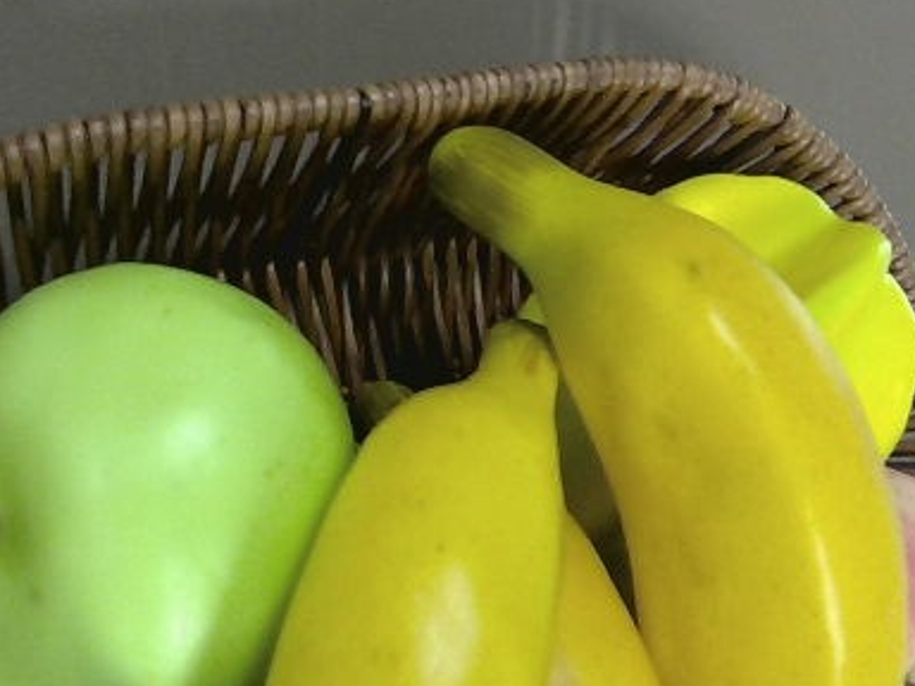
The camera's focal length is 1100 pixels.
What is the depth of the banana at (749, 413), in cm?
16.0
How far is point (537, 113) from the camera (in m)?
0.211
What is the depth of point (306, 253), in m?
0.220
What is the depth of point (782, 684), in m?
0.157
